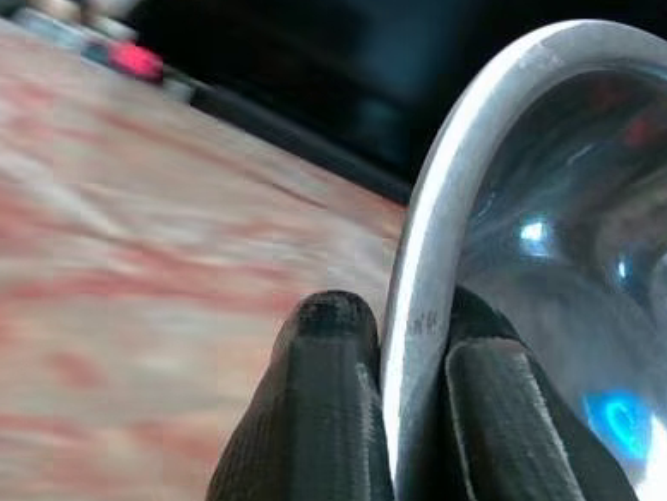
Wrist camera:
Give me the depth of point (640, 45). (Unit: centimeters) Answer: Approximately 12.8 cm
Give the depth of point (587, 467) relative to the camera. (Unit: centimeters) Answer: Approximately 6.2 cm
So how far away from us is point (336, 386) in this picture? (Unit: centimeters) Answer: Approximately 6.7 cm
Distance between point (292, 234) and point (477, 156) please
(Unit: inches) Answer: Approximately 21.5 in
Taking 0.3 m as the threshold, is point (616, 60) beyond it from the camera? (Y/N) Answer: N
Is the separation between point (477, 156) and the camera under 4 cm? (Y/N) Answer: N
